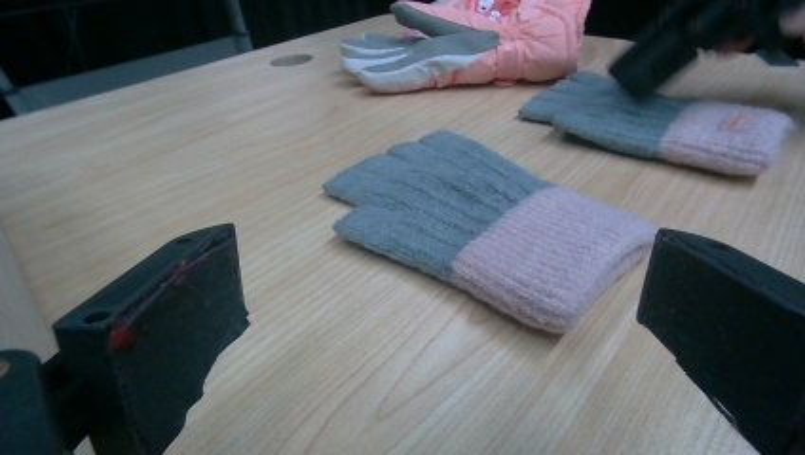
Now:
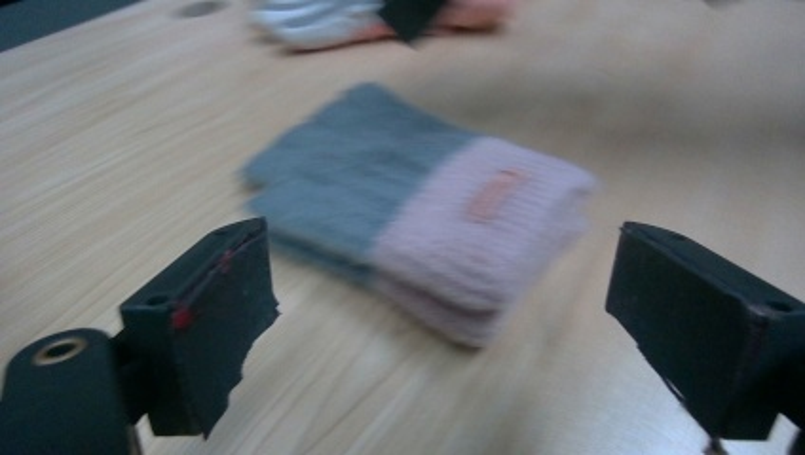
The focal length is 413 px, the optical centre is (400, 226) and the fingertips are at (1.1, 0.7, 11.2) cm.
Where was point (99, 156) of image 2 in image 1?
[202, 163]
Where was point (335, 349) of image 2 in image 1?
[412, 332]
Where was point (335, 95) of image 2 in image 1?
[409, 130]
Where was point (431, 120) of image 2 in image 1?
[502, 164]
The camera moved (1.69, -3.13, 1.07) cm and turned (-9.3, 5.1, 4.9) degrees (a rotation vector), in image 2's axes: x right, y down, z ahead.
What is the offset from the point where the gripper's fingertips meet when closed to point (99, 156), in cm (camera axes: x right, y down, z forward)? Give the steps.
Same point in image 1: (202, 163)
Lens distortion: small
Without the rotation = (202, 163) rotated by (9.3, -5.1, -4.9) degrees = (138, 108)
Shift in y = 108 - 156 = -48 px
Pixels from centre = 108 - 226 = -118 px
Depth = (focal length * move down - pixels from centre * move ahead) / shift = (413 * (-3.13) - (-118) * 1.07) / (-48) = (-1292.69 - (-126.26)) / (-48) = -1166.43 / (-48) = 24.3 cm
Right of the camera ~ -18.0 cm
Down from the camera ~ -4.2 cm
From the fingertips = (right, down, depth) - fingertips = (-18.0, -4.2, 24.3) - (1.1, 0.7, 11.2) = (-19.1, -4.9, 13.1) cm
Between the fingers? no
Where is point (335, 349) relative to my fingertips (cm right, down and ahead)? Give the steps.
Same point in image 1: (412, 332)
Lens distortion: small
Without the rotation = (412, 332) rotated by (9.3, -5.1, -4.9) degrees = (381, 263)
Shift in y = 263 - 349 = -86 px
Pixels from centre = 263 - 226 = 37 px
Depth = (focal length * move down - pixels from centre * move ahead) / shift = (413 * (-3.13) - 37 * 1.07) / (-86) = (-1292.69 - 39.59) / (-86) = -1332.28 / (-86) = 15.5 cm
Right of the camera = (x - centre x) * depth / focal length = (335 - 400) * 15.5 / 413 = -2.4 cm
Down from the camera = (y - centre y) * depth / focal length = (349 - 226) * 15.5 / 413 = 4.6 cm
From the fingertips = (right, down, depth) - fingertips = (-2.4, 4.6, 15.5) - (1.1, 0.7, 11.2) = (-3.5, 3.9, 4.3) cm
Between the fingers? no
